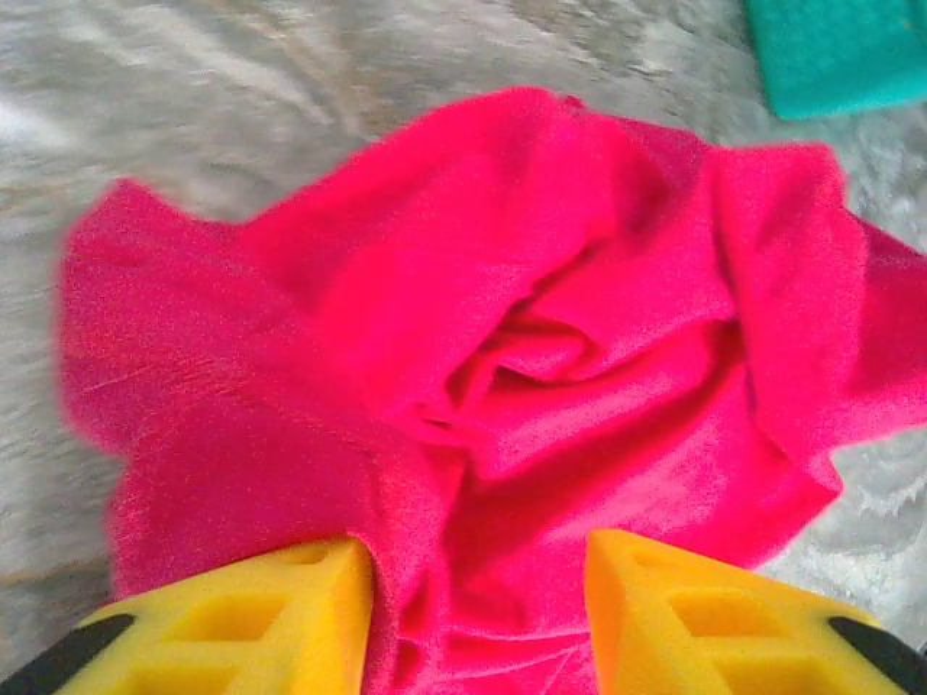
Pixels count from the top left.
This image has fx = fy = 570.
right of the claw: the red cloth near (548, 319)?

Yep

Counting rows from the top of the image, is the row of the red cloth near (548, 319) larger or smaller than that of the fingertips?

Smaller

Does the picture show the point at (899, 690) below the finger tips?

Yep

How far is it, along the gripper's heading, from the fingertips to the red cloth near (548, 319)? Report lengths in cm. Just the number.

10.5

